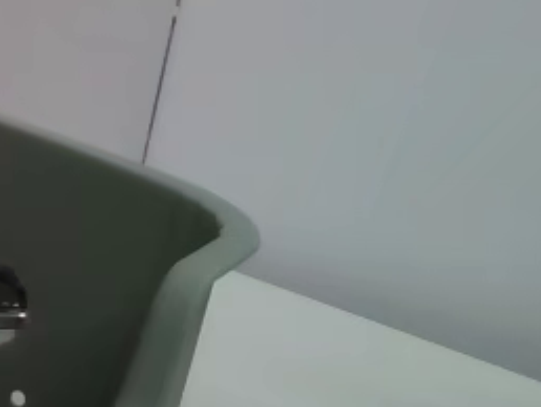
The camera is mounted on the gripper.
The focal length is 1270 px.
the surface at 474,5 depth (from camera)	87 cm
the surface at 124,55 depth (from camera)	88 cm
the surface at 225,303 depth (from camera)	84 cm
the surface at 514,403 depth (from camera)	79 cm
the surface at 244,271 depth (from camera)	95 cm
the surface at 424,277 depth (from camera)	91 cm
